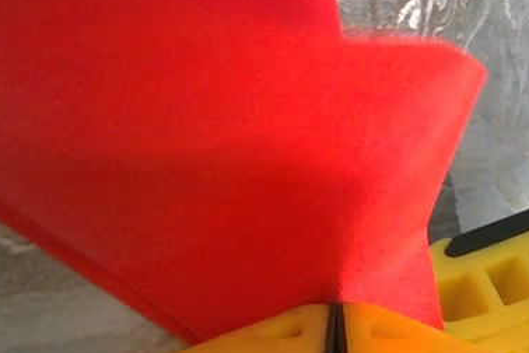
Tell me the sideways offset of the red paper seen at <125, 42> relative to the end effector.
About 0.023 metres to the left, I think.

